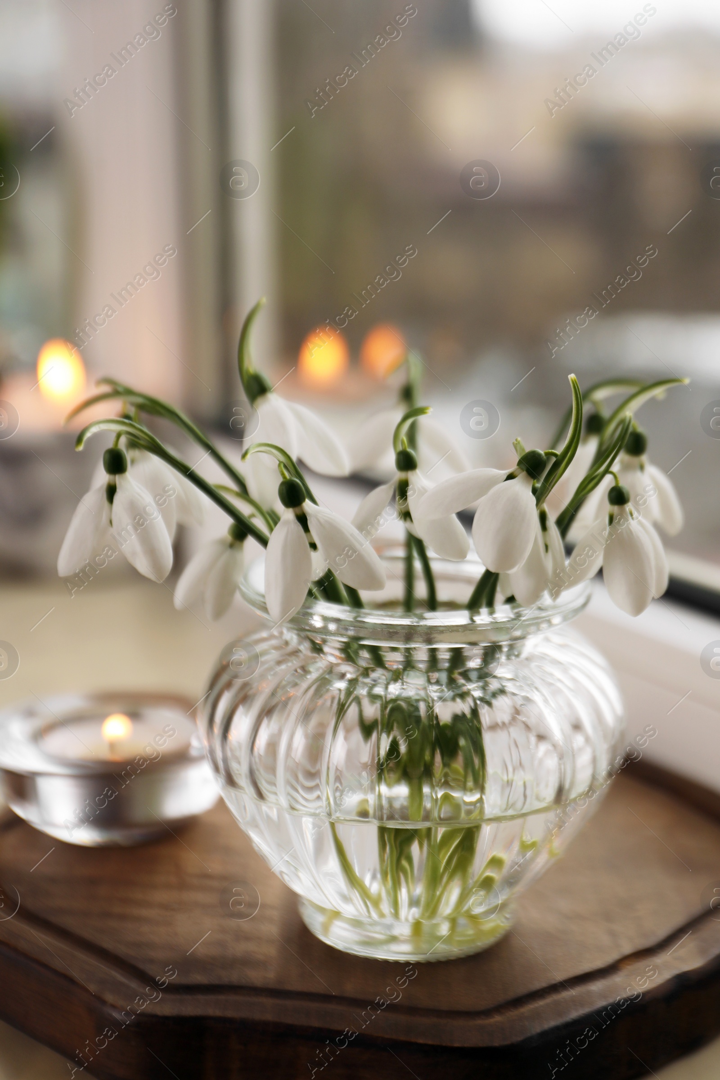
(1) Which is bigger in real life, the snowdrop flower located at (283, 428) or the bouquet of snowdrops? Use a full sentence.
Solution: Between the snowdrop flower located at (283, 428) and the bouquet of snowdrops, the one that would be longer end to end is the bouquet of snowdrops.
(2) How wide does the hand have to open to take the glass vase located at (413, 757)? Round it. Use a full sentence.
Solution: A grasp on the glass vase located at (413, 757) requires a jaw opening of about 9cm.
(3) How long do you think the vase base is? Round it. Use a full sentence.
Solution: Judging from the image, the vase base is about 4cm long.
(4) Along whichever side is longest, how long is the glass vase rim? Round it. Use a full sentence.
Solution: The overall length of the glass vase rim works out to 7cm.
